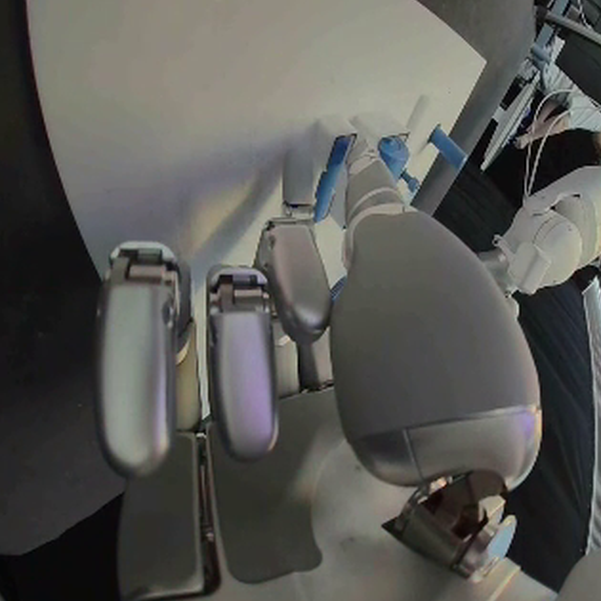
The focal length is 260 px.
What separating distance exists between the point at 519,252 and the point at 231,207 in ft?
1.120

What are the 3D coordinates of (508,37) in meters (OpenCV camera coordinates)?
(0.294, -0.292, 0.201)

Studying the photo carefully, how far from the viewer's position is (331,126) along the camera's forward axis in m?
0.118

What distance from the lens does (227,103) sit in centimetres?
8.2

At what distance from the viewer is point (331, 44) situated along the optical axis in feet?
0.289

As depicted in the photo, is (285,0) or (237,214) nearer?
(285,0)

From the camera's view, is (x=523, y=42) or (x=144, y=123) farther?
(x=523, y=42)

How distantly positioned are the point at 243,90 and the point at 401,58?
110 mm

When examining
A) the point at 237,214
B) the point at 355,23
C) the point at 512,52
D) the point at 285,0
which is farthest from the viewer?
the point at 512,52

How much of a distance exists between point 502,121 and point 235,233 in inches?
64.33

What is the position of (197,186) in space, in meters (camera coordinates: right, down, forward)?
(-0.044, -0.036, 0.099)

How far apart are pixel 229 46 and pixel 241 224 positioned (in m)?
0.077

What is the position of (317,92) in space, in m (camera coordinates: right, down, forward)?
(0.006, -0.078, 0.104)

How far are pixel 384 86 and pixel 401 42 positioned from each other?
0.025m

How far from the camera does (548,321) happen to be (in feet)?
4.284

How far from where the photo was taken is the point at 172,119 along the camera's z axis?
72 millimetres

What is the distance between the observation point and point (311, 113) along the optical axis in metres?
0.112

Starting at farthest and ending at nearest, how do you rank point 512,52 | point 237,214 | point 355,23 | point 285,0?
point 512,52 > point 237,214 > point 355,23 > point 285,0

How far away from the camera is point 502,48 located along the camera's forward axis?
8.48 inches

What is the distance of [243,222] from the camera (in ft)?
0.442

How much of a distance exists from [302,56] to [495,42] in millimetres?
315

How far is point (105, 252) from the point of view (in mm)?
86

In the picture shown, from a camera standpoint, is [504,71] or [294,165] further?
[504,71]
